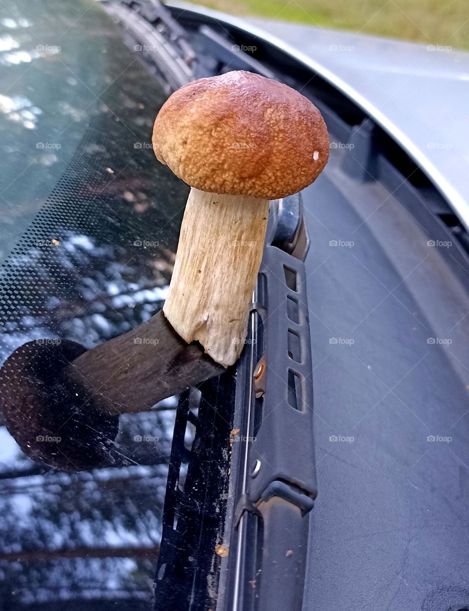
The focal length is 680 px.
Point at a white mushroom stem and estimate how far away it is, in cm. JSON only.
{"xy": [216, 270], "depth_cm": 31.6}
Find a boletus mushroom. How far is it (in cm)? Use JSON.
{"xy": [231, 194], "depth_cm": 28.4}
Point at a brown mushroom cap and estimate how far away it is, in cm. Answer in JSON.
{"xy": [242, 136], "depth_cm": 26.6}
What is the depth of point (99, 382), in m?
0.282
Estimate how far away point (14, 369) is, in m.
0.272
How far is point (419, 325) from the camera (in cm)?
37.0
